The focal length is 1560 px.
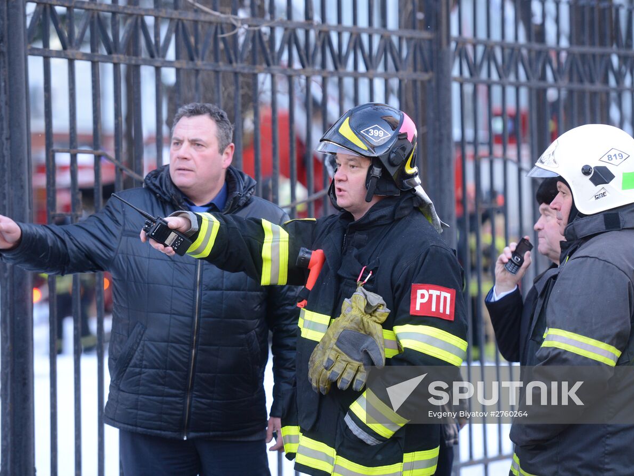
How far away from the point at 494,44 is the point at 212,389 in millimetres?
3965

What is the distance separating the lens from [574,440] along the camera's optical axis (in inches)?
201

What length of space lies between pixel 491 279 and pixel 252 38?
292 inches

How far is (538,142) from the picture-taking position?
35.4 ft

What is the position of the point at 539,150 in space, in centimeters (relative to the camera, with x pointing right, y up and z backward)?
(152, 60, -1067)

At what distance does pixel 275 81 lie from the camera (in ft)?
28.0

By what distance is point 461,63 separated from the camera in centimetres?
964

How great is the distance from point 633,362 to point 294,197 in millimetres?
3758

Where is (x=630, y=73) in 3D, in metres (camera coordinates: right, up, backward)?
(2.14, 1.12, -10.63)

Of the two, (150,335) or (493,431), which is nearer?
(150,335)

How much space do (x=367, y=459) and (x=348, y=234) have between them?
0.94 m

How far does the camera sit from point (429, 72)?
9.44 meters

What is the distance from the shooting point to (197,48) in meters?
8.09

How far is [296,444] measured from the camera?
19.4 ft

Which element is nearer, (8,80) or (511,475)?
(511,475)

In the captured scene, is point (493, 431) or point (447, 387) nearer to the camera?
point (447, 387)

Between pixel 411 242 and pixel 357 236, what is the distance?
0.33 metres

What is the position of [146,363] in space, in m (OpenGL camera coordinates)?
(-0.70, -0.52, -6.45)

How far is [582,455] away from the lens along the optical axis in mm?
5047

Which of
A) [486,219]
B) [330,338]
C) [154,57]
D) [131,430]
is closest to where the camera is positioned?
[330,338]

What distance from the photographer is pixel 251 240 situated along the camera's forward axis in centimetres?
593

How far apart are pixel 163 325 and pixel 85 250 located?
460 mm

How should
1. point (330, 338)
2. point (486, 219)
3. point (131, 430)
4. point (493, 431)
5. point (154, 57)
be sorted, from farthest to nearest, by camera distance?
point (486, 219) > point (493, 431) > point (154, 57) > point (131, 430) > point (330, 338)
